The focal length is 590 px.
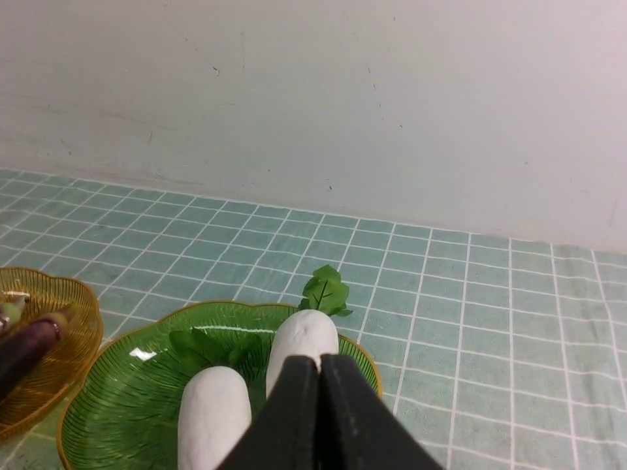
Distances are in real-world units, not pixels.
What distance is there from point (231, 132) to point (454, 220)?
1.037 feet

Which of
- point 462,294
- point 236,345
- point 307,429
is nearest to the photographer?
point 307,429

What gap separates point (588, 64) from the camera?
0.631 metres

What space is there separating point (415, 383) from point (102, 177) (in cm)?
58.8

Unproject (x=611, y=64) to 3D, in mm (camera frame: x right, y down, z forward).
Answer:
(307, -176, 624)

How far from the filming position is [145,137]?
836 mm

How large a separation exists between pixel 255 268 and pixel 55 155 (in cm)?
41.3

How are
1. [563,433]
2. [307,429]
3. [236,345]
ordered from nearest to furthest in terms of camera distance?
[307,429] < [563,433] < [236,345]

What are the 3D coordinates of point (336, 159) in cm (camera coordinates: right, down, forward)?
(3.0, -9.8, 77.2)

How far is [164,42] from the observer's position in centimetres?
75.2

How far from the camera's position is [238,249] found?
28.63 inches

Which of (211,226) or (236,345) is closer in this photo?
(236,345)

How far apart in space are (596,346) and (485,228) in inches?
8.83

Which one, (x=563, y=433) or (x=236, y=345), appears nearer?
(x=563, y=433)

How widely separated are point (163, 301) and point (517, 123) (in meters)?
0.443

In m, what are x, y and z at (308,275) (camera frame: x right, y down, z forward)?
(-0.006, 0.046, 0.681)

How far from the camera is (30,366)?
535 millimetres

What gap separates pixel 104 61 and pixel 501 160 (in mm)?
527

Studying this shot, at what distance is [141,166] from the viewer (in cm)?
86.5

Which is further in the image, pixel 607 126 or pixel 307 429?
pixel 607 126

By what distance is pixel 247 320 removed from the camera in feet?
1.820

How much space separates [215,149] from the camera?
0.814 meters

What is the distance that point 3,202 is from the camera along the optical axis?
82.6 cm
